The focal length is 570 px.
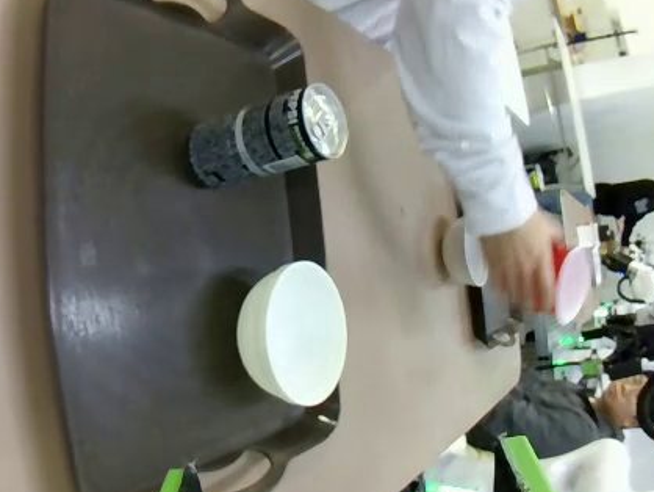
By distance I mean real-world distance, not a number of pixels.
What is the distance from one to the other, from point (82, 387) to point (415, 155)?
2.057 feet

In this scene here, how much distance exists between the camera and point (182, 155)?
0.416m

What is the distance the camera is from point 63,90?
32.8cm

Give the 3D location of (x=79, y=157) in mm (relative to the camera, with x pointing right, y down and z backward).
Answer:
(-157, -56, -335)

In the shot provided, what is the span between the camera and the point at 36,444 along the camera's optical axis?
0.284 meters

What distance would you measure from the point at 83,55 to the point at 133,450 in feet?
0.867

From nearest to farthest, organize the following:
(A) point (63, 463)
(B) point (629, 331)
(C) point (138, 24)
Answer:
(A) point (63, 463), (C) point (138, 24), (B) point (629, 331)

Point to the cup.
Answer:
[564, 279]

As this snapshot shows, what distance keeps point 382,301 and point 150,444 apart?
0.375 metres

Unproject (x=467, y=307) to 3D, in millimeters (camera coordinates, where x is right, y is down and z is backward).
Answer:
(241, 106, -955)

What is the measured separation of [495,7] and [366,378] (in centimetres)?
41.9

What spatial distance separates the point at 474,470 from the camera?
108.6 cm

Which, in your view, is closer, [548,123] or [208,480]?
[208,480]

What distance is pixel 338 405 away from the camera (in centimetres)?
51.4

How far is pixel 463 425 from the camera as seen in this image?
0.879 meters

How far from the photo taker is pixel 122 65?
37.3 cm

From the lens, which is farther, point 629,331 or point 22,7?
point 629,331

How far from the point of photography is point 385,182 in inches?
28.58
